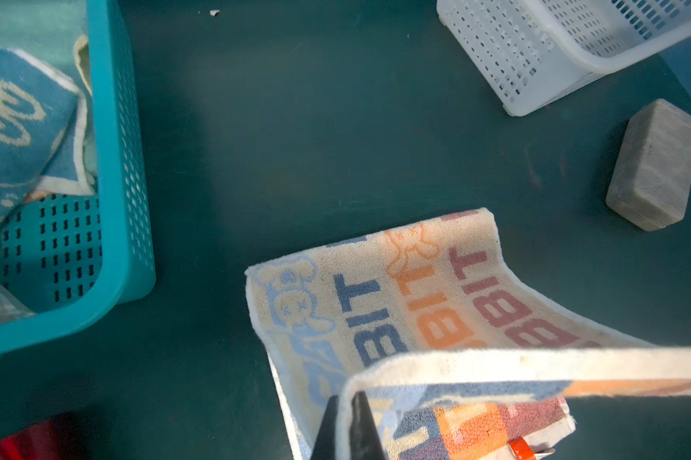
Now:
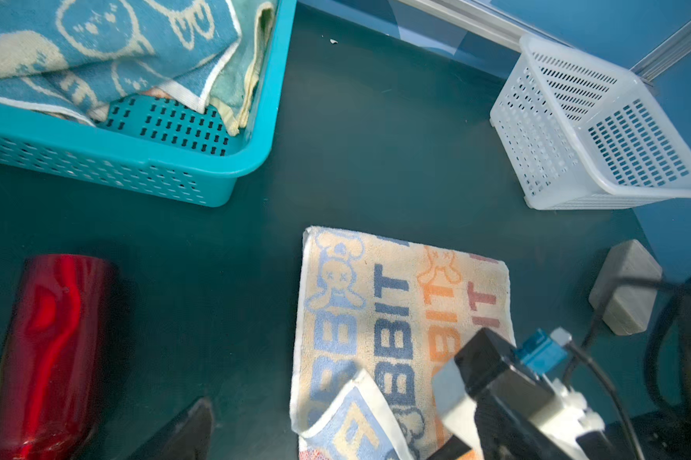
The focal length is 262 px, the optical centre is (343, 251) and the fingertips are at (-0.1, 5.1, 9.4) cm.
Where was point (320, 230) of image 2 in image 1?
[259, 267]
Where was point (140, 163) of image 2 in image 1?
out of view
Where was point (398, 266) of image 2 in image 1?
[360, 267]
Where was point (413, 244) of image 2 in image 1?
[371, 236]
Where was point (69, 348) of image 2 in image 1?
out of view
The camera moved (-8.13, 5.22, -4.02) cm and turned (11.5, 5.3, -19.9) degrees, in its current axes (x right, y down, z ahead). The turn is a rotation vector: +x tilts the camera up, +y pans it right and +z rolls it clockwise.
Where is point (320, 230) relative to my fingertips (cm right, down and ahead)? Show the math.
In image 1: (259, 267)
Lens distortion: small
With the camera's turn undone = (259, 267) rotated by (-11.5, -5.3, 19.9) degrees = (220, 285)
Disparity in x = 220 − 320 = -100 px
Pixels from centre = 220 − 343 = -123 px
Depth = (focal length × move right − pixels from centre × move ahead) ÷ disparity = (262 × (-8.13) − (-123) × (-4.02)) ÷ (-100) = (-2130.06 − 494.46) ÷ (-100) = -2624.52 ÷ (-100) = 26.2 cm
Right of the camera = (x − centre x) × depth ÷ focal length = (320 − 343) × 26.2 ÷ 262 = -2.3 cm
Down from the camera = (y − centre y) × depth ÷ focal length = (230 − 251) × 26.2 ÷ 262 = -2.1 cm
Offset = (right, down, depth) − fingertips = (-2.3, -2.1, 26.2) − (-0.1, 5.1, 9.4) = (-2.2, -7.2, 16.8) cm
Between the fingers? no
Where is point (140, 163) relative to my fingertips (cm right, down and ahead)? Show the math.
In image 1: out of view, so can't triangulate
Depth ≈ 14.4 cm
Right of the camera ≈ -11.1 cm
Down from the camera ≈ -4.6 cm
Offset = (right, down, depth) − fingertips = (-11.1, -4.6, 14.4) − (-0.1, 5.1, 9.4) = (-11.0, -9.7, 5.0) cm
Between the fingers? no
